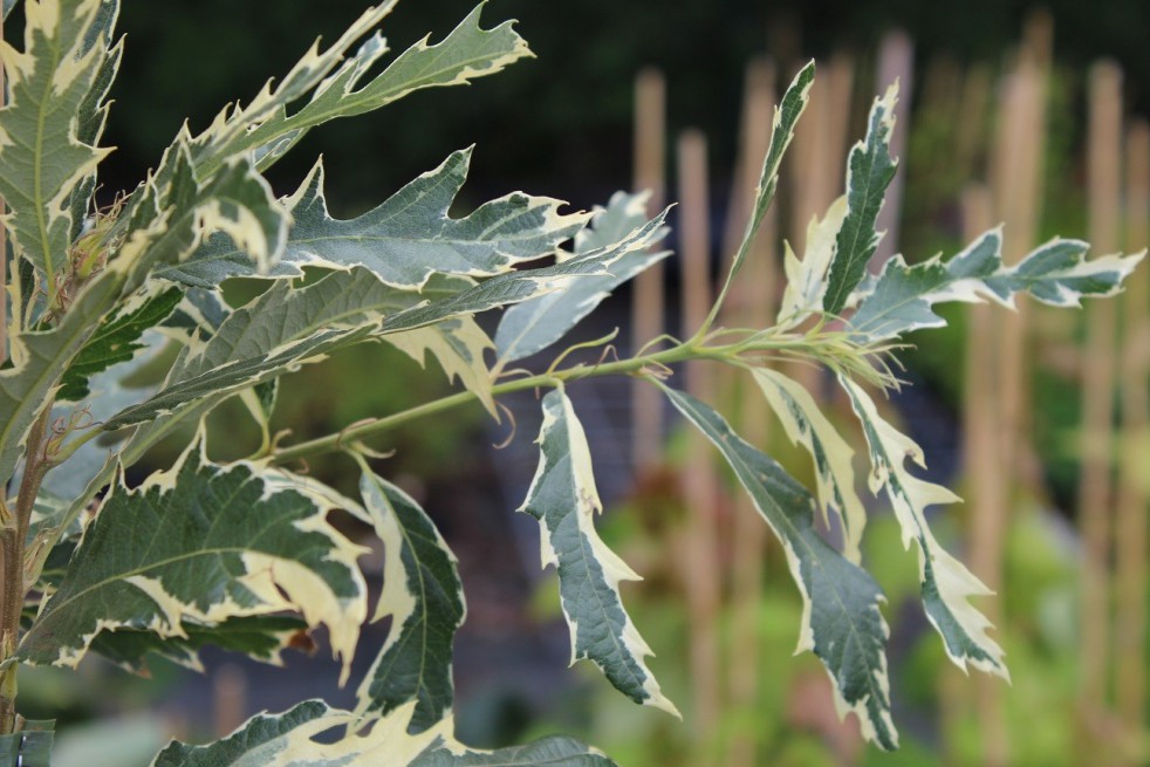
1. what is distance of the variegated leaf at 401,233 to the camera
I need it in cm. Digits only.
43.1
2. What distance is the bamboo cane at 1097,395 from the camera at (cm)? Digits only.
155.7
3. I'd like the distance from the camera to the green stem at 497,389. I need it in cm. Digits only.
48.1
